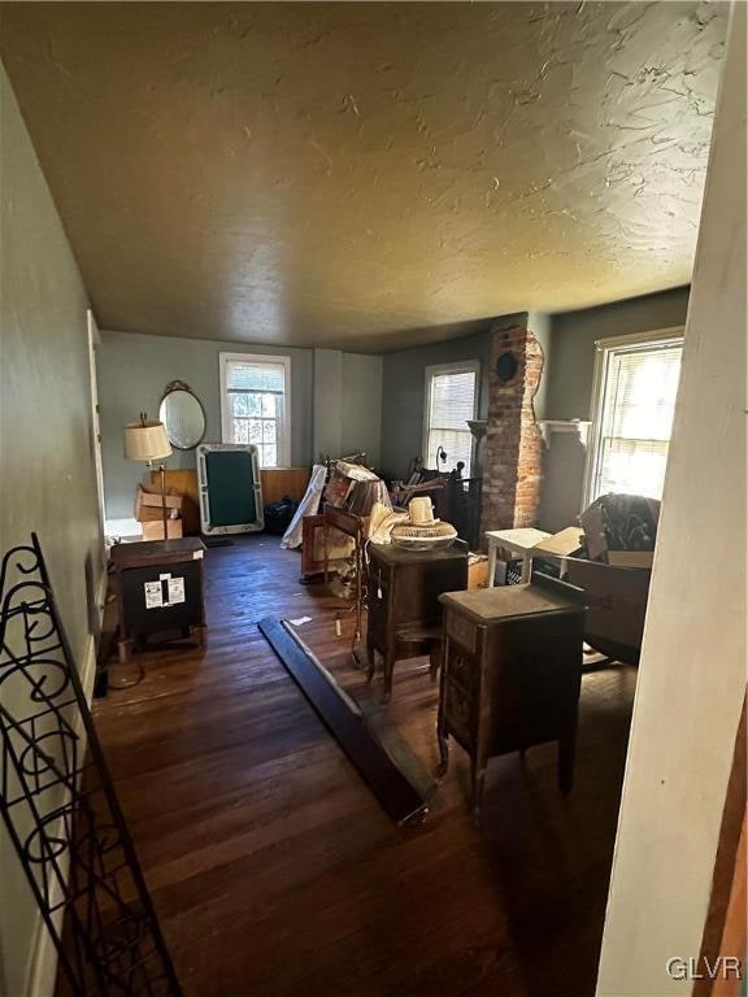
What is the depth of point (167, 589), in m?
2.971
